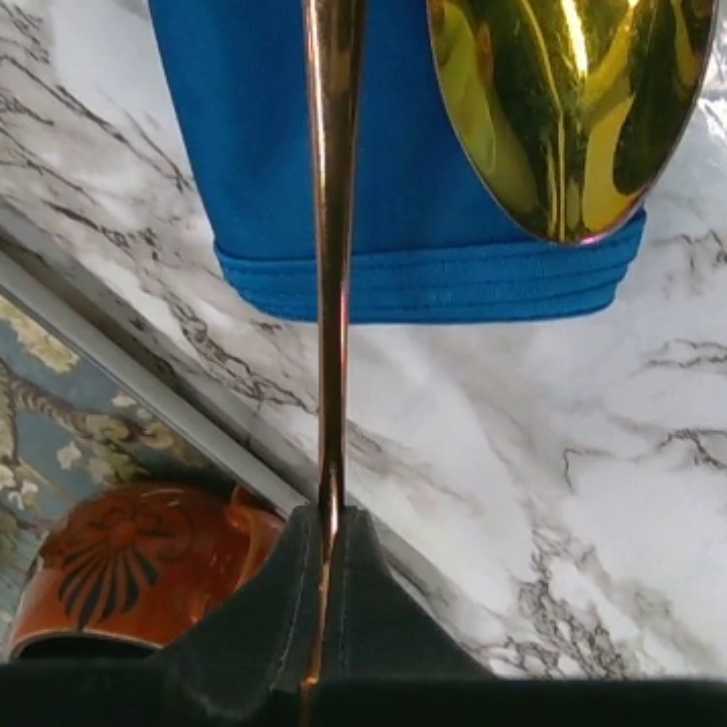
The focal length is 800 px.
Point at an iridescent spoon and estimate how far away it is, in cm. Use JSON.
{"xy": [571, 33], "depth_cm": 11.0}
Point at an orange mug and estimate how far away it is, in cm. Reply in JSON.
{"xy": [147, 555], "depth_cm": 20.7}
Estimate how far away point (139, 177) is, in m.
0.176
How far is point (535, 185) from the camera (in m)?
0.126
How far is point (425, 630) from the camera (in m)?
0.086
